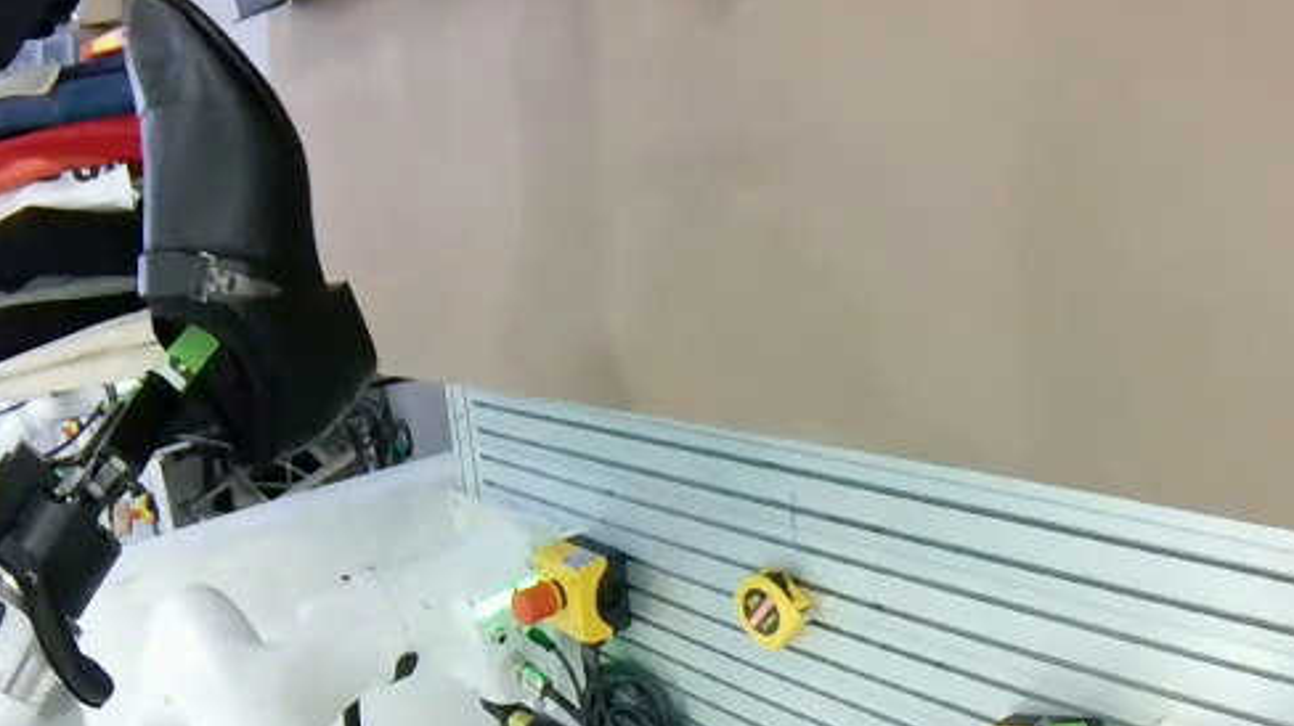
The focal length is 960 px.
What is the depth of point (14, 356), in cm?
141.5
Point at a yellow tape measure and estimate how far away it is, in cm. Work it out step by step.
Pixel: (772, 608)
Edges: (744, 580), (798, 635)
Apparent span = √((798 − 744)² + (635 − 580)²) = 77 px
Physical span ≈ 6.1 cm
Distance = focal length × physical span / apparent span = 960 × 6.1 / 77 = 76.1 cm
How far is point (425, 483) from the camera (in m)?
2.169
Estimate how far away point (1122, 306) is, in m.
0.363
